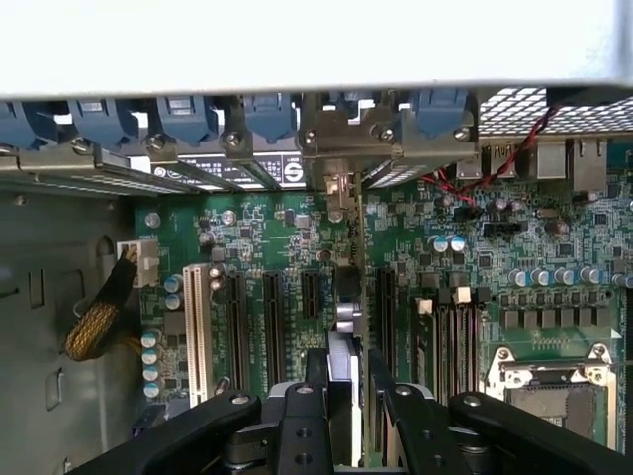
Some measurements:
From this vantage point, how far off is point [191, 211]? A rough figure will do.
The depth is 21 cm.

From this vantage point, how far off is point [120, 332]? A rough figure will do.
The depth is 20 cm.

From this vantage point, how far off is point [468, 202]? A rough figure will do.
The depth is 21 cm.

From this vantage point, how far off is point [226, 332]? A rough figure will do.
The depth is 22 cm.

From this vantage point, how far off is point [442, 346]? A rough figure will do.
The depth is 22 cm.

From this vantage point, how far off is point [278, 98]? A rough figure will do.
The depth is 9 cm.

